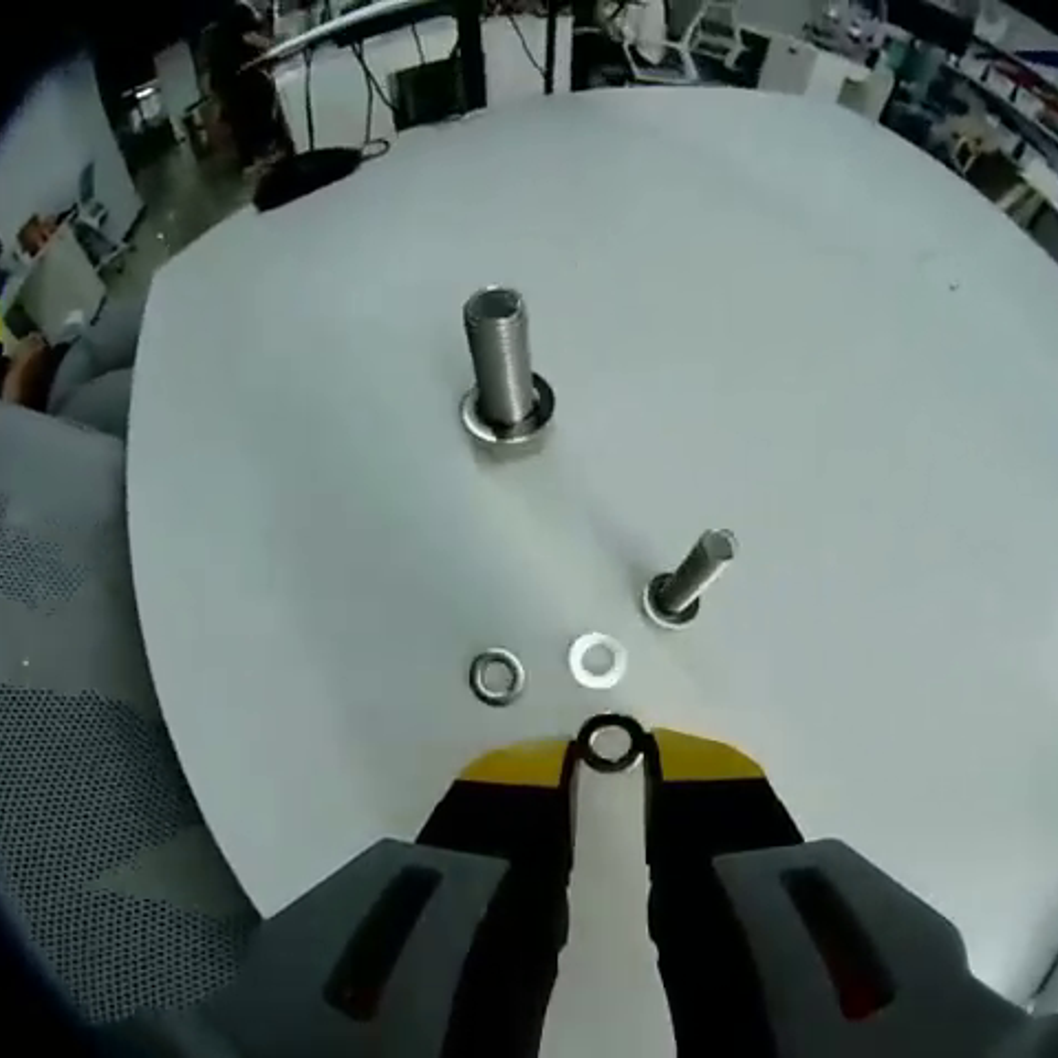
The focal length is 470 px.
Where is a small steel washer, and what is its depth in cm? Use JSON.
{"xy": [497, 695], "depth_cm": 14.9}
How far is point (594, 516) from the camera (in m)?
0.17
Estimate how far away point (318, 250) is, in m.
0.24
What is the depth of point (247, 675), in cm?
14.4
